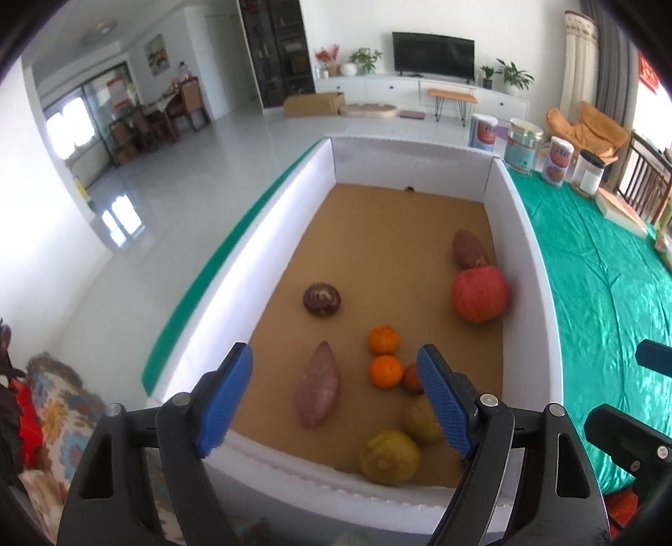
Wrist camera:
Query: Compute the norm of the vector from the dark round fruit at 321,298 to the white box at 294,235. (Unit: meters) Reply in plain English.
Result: It comes to 0.110m.
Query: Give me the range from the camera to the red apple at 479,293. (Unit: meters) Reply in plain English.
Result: I'd say 0.220m.
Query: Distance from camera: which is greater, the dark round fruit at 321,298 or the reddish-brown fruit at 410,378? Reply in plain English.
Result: The dark round fruit is more distant.
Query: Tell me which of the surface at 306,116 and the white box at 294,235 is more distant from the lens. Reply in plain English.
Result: The surface at 306,116 is further.
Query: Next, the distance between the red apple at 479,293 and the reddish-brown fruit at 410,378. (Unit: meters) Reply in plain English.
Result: That's roughly 0.103m.
